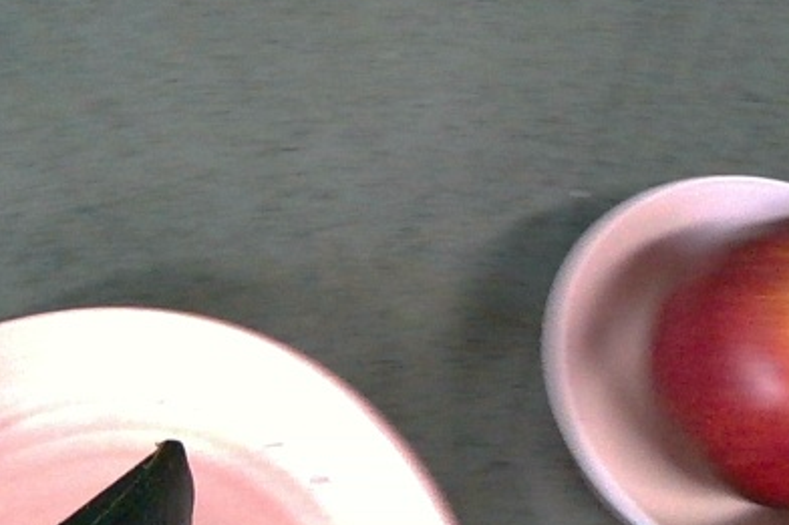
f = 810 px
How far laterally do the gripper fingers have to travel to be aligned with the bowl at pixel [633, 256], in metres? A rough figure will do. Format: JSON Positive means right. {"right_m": 0.05}
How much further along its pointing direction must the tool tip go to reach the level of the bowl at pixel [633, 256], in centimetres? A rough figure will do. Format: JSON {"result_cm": 15}
